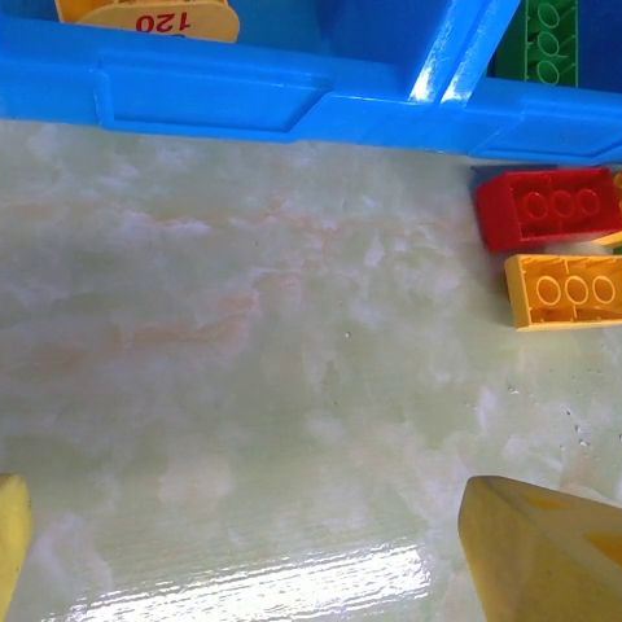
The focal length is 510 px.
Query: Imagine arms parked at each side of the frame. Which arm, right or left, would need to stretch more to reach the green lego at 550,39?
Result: left
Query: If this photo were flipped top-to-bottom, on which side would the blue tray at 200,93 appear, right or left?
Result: left
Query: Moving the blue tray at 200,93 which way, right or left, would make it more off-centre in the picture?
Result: left
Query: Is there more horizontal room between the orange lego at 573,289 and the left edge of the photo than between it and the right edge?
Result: yes
